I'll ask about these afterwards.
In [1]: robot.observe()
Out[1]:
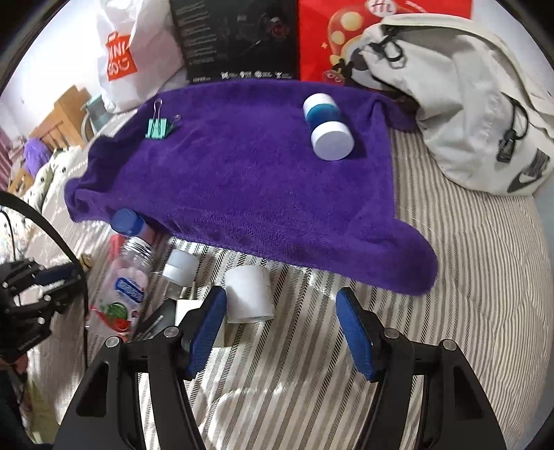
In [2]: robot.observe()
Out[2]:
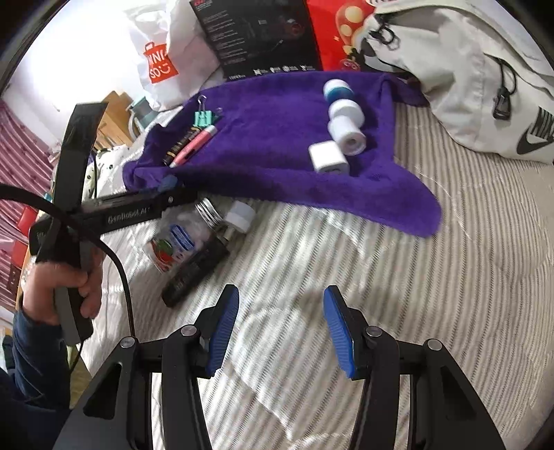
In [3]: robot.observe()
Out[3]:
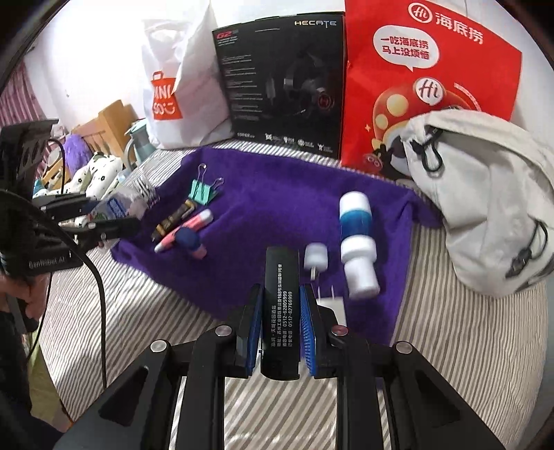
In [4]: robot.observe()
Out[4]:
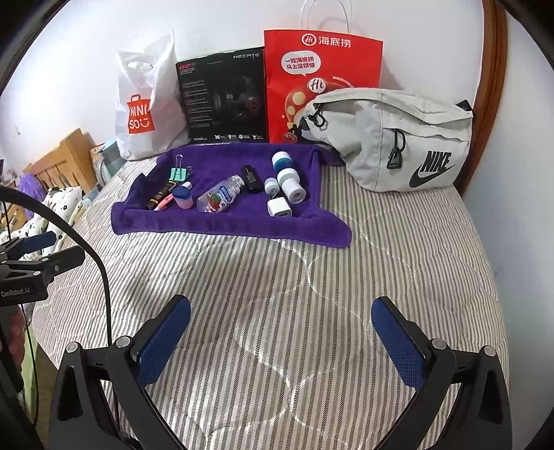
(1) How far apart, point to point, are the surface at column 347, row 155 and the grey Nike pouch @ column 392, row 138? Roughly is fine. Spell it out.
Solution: Nine centimetres.
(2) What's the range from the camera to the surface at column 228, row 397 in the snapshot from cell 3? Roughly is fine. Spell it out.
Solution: Fifteen centimetres.
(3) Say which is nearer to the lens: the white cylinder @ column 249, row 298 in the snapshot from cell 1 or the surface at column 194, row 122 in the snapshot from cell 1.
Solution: The white cylinder @ column 249, row 298 in the snapshot from cell 1.
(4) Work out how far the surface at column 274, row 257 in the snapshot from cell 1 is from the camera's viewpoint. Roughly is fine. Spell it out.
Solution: Fourteen centimetres.
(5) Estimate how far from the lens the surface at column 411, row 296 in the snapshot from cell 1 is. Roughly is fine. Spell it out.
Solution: Thirteen centimetres.
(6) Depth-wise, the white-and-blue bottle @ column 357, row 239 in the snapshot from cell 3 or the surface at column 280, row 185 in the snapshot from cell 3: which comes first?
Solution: The white-and-blue bottle @ column 357, row 239 in the snapshot from cell 3.
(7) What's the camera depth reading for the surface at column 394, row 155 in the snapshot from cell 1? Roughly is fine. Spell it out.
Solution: Nineteen centimetres.
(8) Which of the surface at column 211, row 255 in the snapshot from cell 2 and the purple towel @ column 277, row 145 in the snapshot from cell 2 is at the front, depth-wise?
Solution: The surface at column 211, row 255 in the snapshot from cell 2.
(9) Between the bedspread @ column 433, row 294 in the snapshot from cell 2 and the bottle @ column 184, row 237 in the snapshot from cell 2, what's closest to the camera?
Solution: The bedspread.
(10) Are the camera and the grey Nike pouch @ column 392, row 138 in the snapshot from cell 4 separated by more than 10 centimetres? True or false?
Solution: True.
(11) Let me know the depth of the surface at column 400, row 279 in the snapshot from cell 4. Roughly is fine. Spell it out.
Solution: Twenty-five centimetres.
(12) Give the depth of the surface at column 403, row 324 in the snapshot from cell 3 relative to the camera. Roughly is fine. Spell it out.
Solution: Seventeen centimetres.
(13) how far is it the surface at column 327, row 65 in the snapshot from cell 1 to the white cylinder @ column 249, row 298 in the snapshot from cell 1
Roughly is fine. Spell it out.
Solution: Thirty centimetres.
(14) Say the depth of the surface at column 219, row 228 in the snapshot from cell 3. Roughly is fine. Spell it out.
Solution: Twenty-six centimetres.
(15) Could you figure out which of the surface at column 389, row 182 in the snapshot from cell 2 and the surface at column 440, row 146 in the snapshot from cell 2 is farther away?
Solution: The surface at column 440, row 146 in the snapshot from cell 2.
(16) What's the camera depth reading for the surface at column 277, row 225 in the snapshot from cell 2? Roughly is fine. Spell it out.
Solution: Eighteen centimetres.
